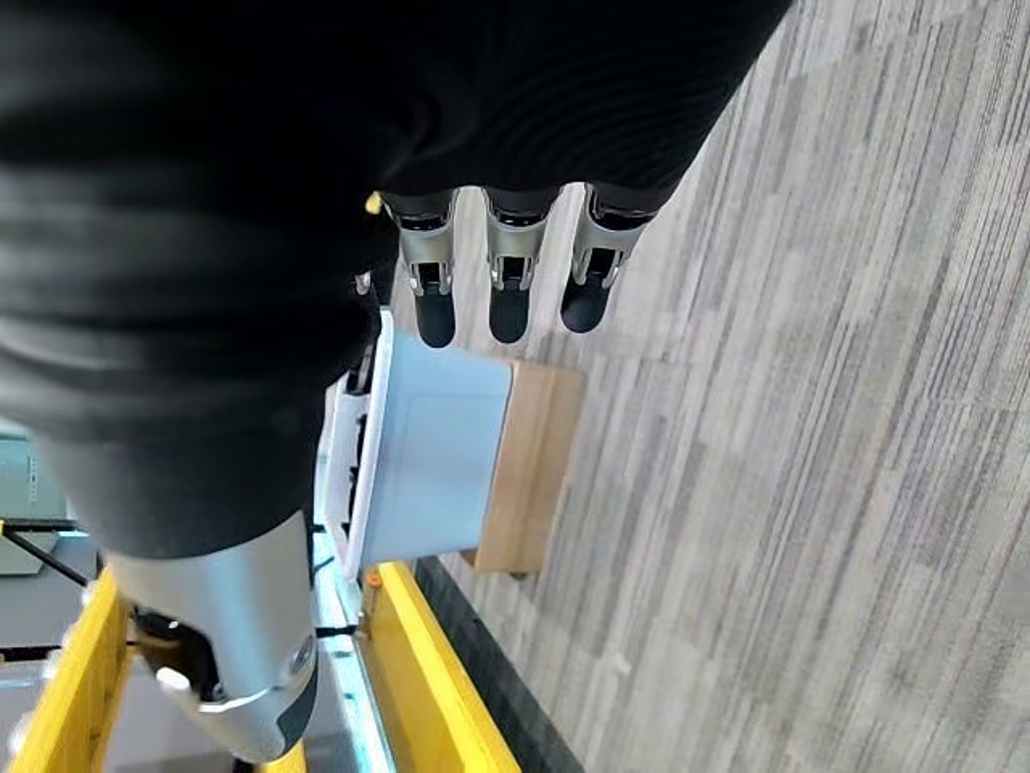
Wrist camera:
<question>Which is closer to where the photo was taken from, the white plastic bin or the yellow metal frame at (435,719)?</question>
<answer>The white plastic bin</answer>
